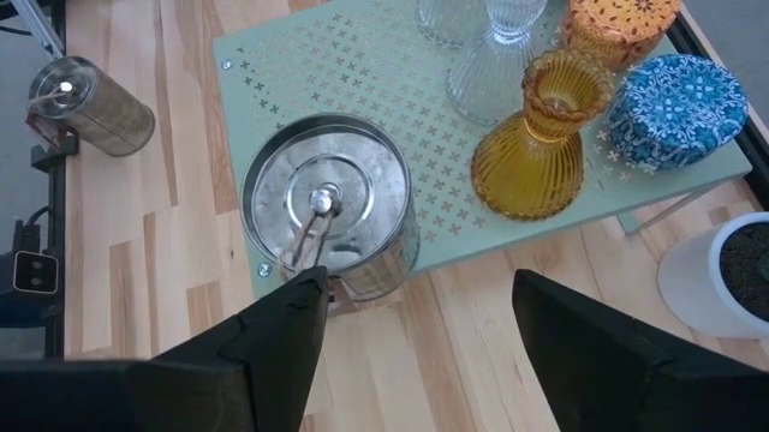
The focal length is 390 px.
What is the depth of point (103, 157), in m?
0.474
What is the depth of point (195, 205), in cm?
44.0
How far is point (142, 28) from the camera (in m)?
0.534
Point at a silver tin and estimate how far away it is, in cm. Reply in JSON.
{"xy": [100, 109], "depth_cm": 40.6}
